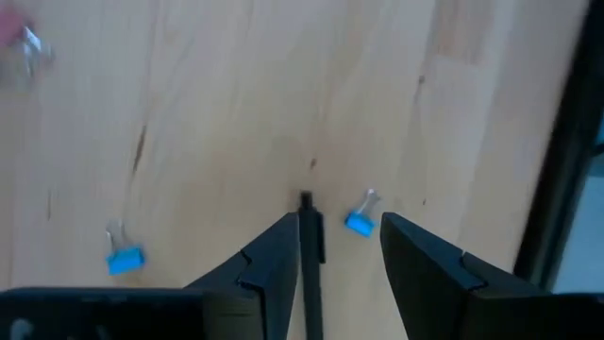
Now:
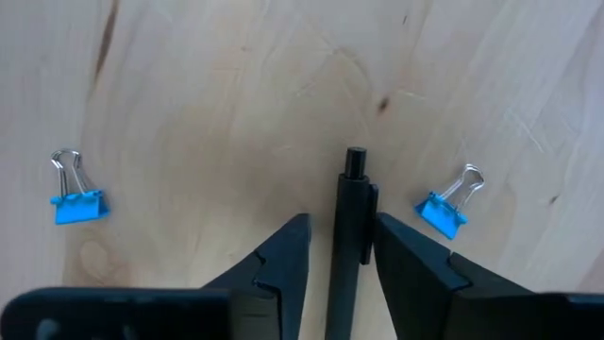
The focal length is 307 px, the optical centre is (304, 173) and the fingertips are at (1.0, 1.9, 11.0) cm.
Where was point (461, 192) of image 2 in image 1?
[369, 206]
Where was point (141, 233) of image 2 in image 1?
[169, 272]
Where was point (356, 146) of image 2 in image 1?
[304, 190]
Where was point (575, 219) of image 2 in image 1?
[439, 211]
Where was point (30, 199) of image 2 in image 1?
[89, 261]
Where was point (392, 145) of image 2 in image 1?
[322, 185]
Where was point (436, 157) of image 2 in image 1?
[350, 188]
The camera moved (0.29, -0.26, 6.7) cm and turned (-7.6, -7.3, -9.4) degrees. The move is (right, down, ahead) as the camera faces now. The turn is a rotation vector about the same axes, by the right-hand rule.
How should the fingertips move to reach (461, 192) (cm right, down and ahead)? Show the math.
Match in image 1: (369, 206)
Lens distortion: small
Corrected for the turn = (369, 206) rotated by (7.6, 7.3, 9.4) degrees = (407, 179)
Shift in x = 407 - 461 = -54 px
Pixels from centre = 407 - 304 = 103 px
Depth = (focal length · move right - pixels from centre · move ahead) / shift = (307 · 0.29 - 103 · 6.7) / (-54) = (89.03 - 690.1) / (-54) = -601.07 / (-54) = 11.1 cm
Right of the camera = (x - centre x) · depth / focal length = (461 - 304) · 11.1 / 307 = 5.7 cm
Down from the camera = (y - centre y) · depth / focal length = (192 - 173) · 11.1 / 307 = 0.7 cm
From the fingertips = (right, down, depth) - fingertips = (5.7, 0.7, 11.1) - (1.0, 1.9, 11.0) = (4.7, -1.2, 0.1) cm
Between the fingers? maybe
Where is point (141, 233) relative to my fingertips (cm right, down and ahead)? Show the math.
Match in image 1: (169, 272)
Lens distortion: small
Corrected for the turn = (169, 272) rotated by (7.6, 7.3, 9.4) degrees = (206, 207)
Shift in x = 206 - 141 = 65 px
Pixels from centre = 206 - 304 = -98 px
Depth = (focal length · move right - pixels from centre · move ahead) / shift = (307 · 0.29 - (-98) · 6.7) / 65 = (89.03 - (-656.6)) / 65 = 745.63 / 65 = 11.5 cm
Right of the camera = (x - centre x) · depth / focal length = (141 - 304) · 11.5 / 307 = -6.1 cm
Down from the camera = (y - centre y) · depth / focal length = (233 - 173) · 11.5 / 307 = 2.2 cm
From the fingertips = (right, down, depth) - fingertips = (-6.1, 2.2, 11.5) - (1.0, 1.9, 11.0) = (-7.1, 0.3, 0.5) cm
Between the fingers? no
